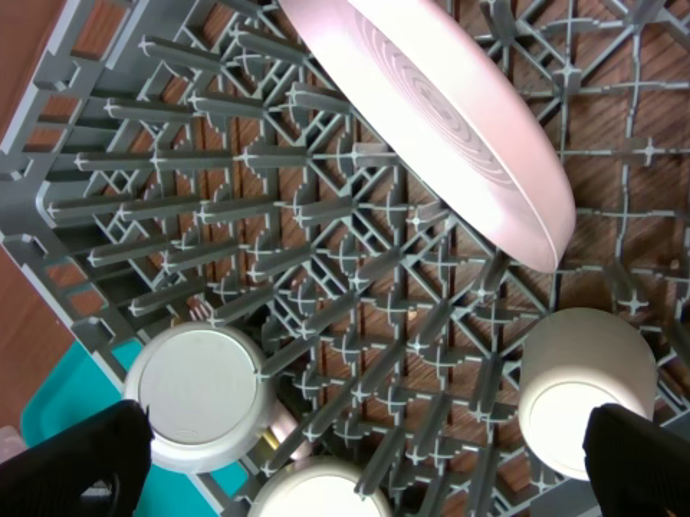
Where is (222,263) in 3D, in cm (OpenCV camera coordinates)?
(-11.0, 0.4, 42.6)

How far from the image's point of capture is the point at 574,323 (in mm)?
270

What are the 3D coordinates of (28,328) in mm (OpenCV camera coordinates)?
(-382, 84, 579)

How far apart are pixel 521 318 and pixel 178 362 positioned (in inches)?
9.79

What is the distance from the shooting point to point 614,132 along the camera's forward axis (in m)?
0.284

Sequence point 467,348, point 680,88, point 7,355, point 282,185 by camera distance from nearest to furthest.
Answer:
point 680,88 → point 467,348 → point 282,185 → point 7,355

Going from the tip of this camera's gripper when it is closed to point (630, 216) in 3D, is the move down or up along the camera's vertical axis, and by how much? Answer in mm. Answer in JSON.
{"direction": "up", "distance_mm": 61}

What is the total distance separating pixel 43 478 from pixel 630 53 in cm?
33.4

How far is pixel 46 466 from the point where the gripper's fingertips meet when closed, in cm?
5.4

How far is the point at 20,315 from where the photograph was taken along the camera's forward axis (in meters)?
0.580

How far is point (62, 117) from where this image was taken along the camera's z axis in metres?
0.383

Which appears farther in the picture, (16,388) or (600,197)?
(16,388)

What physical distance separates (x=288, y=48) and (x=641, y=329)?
0.996 ft

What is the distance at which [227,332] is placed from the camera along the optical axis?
36.2cm

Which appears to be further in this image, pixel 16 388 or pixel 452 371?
pixel 16 388

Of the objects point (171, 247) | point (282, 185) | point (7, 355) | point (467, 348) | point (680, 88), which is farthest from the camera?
point (7, 355)

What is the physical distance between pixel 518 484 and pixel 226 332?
0.254m

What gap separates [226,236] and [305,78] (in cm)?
15.3

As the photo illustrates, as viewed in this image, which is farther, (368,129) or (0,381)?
(0,381)

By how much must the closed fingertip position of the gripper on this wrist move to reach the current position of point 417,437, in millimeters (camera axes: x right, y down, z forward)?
(46, 88, 222)

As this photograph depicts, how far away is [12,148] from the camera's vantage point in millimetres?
374

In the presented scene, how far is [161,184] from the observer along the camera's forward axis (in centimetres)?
43.1

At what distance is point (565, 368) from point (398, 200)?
172 mm

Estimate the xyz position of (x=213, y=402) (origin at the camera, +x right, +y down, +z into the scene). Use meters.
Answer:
(-0.094, 0.104, 0.341)

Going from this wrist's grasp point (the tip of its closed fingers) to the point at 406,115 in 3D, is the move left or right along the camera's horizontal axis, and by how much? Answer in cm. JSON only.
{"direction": "right", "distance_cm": 3.6}

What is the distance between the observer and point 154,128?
1.372 ft

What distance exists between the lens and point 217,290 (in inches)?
16.81
